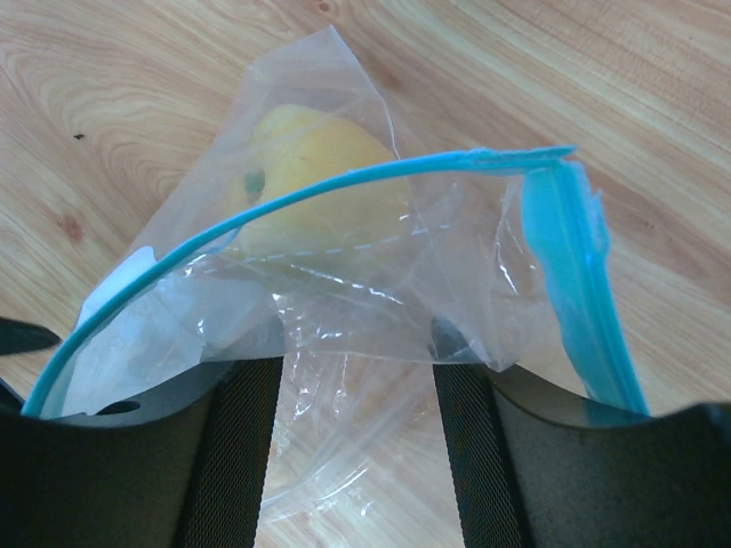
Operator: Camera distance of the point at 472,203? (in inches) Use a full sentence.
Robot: In camera coordinates, the point at 472,203 has a depth of 6.2 in.
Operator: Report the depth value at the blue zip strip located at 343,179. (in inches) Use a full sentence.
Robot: In this image, the depth of the blue zip strip located at 343,179 is roughly 6.1 in.
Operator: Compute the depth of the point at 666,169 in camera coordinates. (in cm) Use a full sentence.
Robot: Measured from the camera, the point at 666,169 is 14.3 cm away.
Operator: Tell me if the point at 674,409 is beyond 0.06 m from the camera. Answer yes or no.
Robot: yes
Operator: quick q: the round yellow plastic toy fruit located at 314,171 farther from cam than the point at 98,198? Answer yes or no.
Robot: no
